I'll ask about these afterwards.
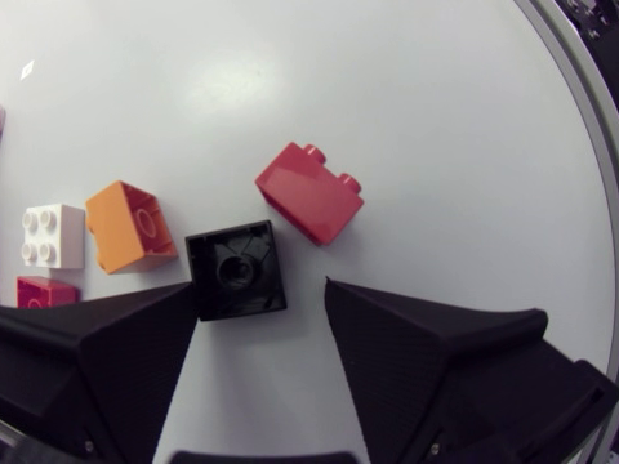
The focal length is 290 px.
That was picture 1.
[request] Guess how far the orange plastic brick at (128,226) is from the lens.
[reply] 3.5 inches
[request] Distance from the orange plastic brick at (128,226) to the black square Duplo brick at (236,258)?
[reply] 1.6 inches
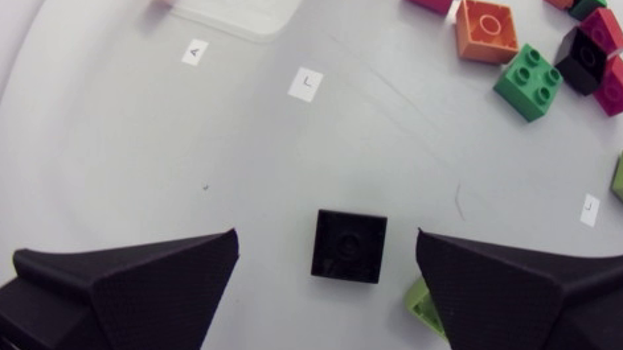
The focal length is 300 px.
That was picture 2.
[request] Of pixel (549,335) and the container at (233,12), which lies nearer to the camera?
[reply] pixel (549,335)
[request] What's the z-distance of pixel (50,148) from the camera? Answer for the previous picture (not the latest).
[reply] 4.7 inches
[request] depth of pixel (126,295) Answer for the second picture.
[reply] 1.9 inches
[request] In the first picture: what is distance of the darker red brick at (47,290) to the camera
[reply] 3.9 inches
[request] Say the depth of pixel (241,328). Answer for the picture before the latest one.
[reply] 4.7 inches
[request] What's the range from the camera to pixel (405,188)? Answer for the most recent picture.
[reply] 6.0 inches
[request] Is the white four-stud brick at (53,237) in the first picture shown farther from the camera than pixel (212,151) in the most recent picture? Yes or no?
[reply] no
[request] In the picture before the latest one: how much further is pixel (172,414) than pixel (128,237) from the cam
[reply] 1.0 inches
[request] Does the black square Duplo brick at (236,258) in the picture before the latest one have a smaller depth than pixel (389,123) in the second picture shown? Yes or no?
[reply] yes
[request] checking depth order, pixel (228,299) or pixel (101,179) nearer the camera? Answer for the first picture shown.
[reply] pixel (228,299)
